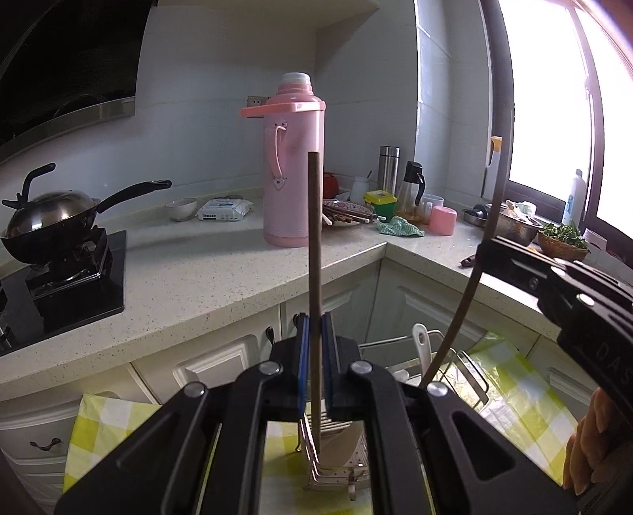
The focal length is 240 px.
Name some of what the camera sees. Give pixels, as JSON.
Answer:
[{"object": "upright brown wooden chopstick", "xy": [315, 238]}]

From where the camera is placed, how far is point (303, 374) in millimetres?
80

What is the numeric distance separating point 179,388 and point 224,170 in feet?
2.437

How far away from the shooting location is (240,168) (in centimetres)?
85.8

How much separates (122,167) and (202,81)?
1.311ft

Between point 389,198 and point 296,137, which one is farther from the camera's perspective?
point 389,198

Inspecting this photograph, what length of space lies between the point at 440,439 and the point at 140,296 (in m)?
0.433

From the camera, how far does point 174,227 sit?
2.030ft

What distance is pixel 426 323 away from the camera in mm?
557

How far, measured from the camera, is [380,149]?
68.3 centimetres

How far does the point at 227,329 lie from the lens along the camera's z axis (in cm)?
37.9

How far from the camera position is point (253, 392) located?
0.067 meters

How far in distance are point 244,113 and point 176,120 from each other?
47.7 cm

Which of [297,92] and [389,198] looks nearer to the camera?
[297,92]

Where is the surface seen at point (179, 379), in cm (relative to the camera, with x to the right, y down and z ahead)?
(-24.3, 21.2, 35.0)

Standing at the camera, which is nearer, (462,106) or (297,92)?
(297,92)

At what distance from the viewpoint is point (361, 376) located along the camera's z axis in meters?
0.074

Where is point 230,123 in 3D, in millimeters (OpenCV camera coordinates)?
(-310, -505, 754)
